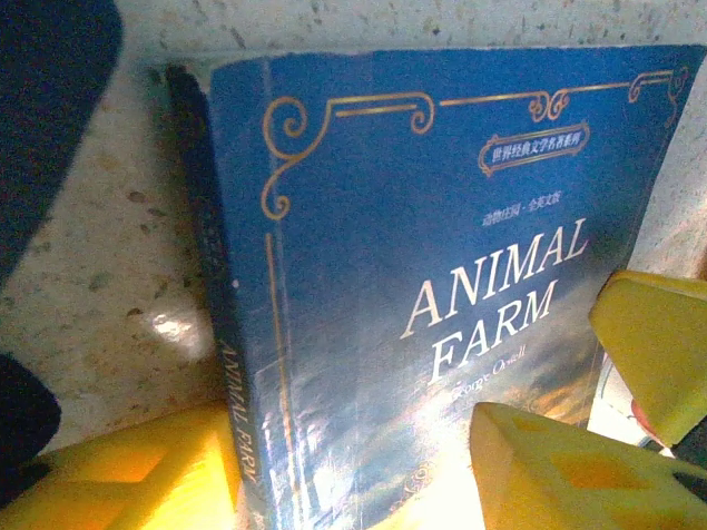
Straight-line distance, the point at (373, 501) to the point at (443, 470)?
A: 2 in
B: 1 in
=> B: 1 in
Straight-line distance, the point at (597, 310) to the point at (528, 336)?
A: 2 in
B: 1 in
=> B: 1 in
Straight-line distance, the point at (698, 221) to the point at (468, 504)?
A: 7 in
B: 4 in
C: 23 in
D: 13 in
=> A: 7 in
